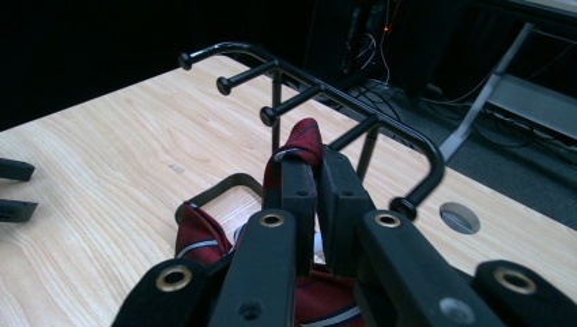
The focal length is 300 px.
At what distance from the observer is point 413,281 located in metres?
0.052

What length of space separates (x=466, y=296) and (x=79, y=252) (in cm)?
35.4

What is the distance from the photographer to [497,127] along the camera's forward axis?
66.77 inches

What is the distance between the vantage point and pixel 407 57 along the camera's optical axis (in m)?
1.598

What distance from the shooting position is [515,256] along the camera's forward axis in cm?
33.5

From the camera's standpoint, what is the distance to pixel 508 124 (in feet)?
5.642

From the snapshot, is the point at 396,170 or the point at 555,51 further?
the point at 555,51

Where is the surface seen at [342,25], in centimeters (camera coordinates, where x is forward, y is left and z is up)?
(146.3, -26.9, 68.5)

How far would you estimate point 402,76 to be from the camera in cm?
166.7

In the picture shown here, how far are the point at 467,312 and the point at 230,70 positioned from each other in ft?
1.985

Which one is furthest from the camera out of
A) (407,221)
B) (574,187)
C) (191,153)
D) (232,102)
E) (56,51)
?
(574,187)

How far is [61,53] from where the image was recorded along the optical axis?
759mm

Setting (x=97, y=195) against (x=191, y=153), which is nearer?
(x=97, y=195)

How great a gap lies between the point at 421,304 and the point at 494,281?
1.9cm

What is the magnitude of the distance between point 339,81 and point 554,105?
0.975 metres

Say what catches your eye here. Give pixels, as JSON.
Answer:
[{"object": "red cloth", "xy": [304, 135]}]

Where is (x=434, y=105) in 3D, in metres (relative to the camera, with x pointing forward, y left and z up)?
(1.779, -0.886, 0.348)

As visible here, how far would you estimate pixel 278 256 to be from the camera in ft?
0.197
